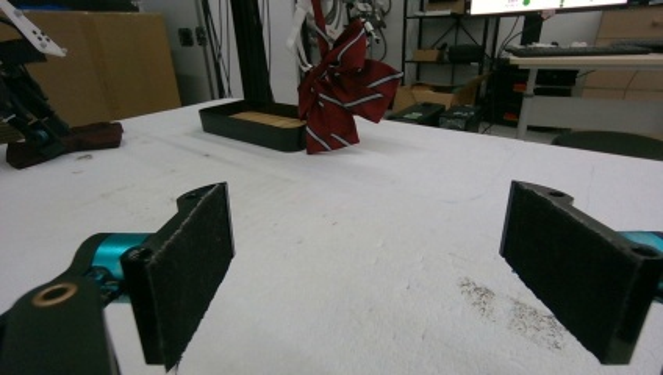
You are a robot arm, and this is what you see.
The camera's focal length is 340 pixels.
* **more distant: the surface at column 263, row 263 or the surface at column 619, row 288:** The surface at column 263, row 263.
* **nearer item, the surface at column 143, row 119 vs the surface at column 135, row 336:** The surface at column 135, row 336.
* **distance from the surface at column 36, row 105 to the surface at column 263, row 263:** 0.400 m.
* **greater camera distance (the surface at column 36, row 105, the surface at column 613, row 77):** The surface at column 613, row 77.
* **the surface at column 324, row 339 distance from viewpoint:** 0.165 m.
